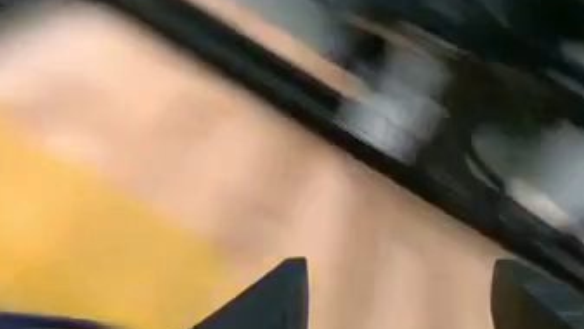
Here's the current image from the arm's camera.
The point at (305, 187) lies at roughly 49 cm from the camera.
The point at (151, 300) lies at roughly 33 cm from the camera.
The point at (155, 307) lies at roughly 33 cm from the camera.
